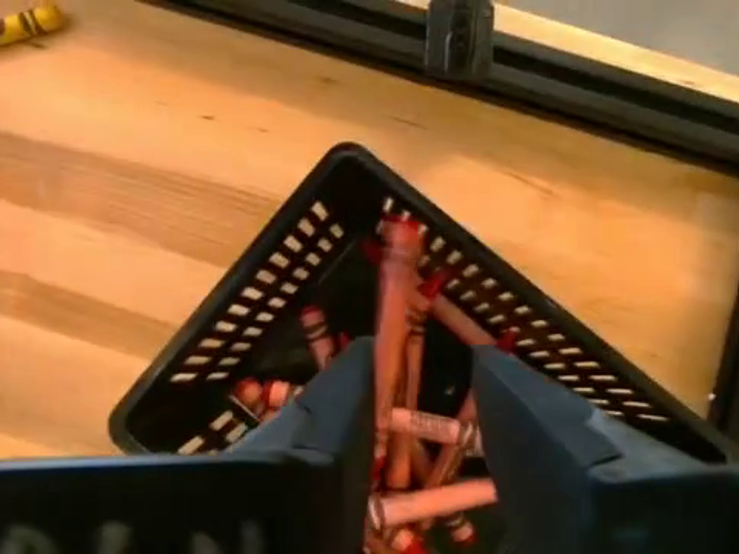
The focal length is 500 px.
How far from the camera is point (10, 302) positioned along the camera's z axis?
0.673 feet

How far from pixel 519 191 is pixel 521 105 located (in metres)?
0.035

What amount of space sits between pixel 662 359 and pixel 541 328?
75 mm

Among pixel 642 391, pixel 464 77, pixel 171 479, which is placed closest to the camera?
pixel 171 479

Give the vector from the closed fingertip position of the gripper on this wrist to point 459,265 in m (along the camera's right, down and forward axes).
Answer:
(0.015, -0.023, 0.055)

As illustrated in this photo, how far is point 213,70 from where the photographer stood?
8.27 inches

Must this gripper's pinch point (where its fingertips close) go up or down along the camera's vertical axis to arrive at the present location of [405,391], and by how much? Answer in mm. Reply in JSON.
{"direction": "down", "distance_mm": 23}

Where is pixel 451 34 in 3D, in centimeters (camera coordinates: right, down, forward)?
(3.0, -8.8, 18.0)

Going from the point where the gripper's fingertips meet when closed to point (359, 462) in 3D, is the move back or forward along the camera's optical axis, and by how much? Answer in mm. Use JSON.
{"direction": "back", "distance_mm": 34}

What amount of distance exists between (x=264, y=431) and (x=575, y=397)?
48 mm

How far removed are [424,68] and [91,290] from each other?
159 mm

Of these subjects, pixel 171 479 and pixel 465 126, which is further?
pixel 465 126

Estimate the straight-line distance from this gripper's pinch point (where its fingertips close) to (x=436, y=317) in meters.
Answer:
0.085

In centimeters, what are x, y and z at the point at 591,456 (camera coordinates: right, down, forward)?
(2.8, 2.2, 6.1)

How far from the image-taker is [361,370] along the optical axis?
0.290 feet

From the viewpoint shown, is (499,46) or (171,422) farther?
(499,46)

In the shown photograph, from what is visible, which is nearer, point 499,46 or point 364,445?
point 364,445

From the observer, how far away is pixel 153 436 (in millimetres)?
155

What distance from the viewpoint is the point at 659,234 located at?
20.1 centimetres

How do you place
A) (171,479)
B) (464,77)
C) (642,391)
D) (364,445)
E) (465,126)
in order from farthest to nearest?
1. (465,126)
2. (464,77)
3. (642,391)
4. (364,445)
5. (171,479)

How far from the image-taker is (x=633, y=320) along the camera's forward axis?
0.199 meters

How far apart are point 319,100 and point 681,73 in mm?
152

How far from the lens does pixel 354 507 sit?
7.3 cm

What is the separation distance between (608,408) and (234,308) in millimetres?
134

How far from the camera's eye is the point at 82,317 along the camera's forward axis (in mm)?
204

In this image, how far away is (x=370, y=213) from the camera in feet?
0.586

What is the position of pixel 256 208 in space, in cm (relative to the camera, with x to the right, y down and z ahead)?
(-4.6, -2.8, 20.6)
